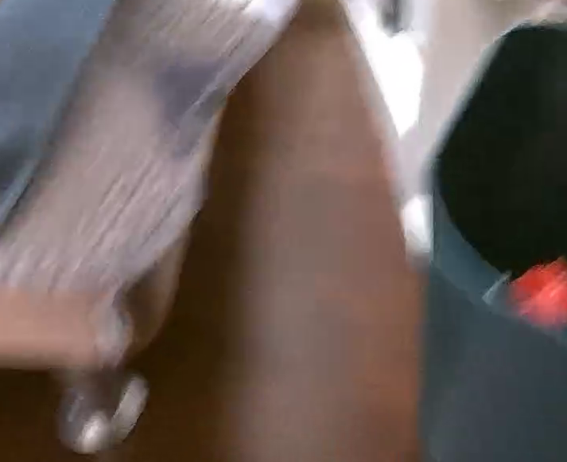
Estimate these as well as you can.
<question>Relative to the spot at pixel 525,13, how far back does the spot at pixel 159,352 sit? Measure in millimeters. Just the number.</question>
<answer>72</answer>
<question>Is the spot at pixel 320,29 nearer the camera than the spot at pixel 107,369, or is it the reverse?</question>
<answer>spot at pixel 107,369</answer>
<question>The spot at pixel 301,218 is further than the spot at pixel 88,432 by how much? Measure in millimeters. Just the number.</question>
<answer>265</answer>
<question>what is distance of the spot at pixel 136,113 to the camera
Measure in millimeters. Just the number.</question>
<answer>258</answer>
<question>Length of the straight line joining the spot at pixel 525,13 and the spot at pixel 301,218? Measure in millimeters. Just the number.</question>
<answer>363</answer>
